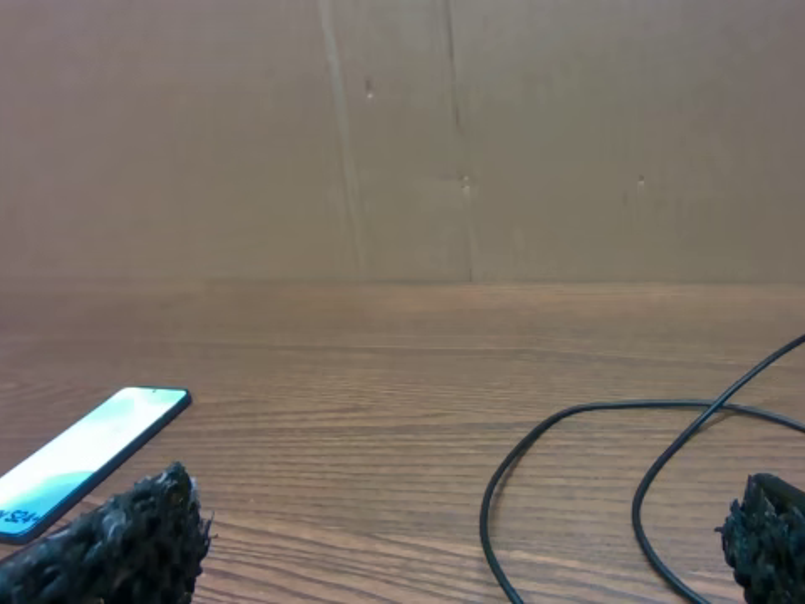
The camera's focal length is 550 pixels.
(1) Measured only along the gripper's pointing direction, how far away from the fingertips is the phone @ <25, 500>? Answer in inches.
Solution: 7.9
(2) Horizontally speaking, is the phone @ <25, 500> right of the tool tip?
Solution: No.
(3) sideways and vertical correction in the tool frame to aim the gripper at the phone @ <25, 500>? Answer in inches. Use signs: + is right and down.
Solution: (-12.1, 8.0)
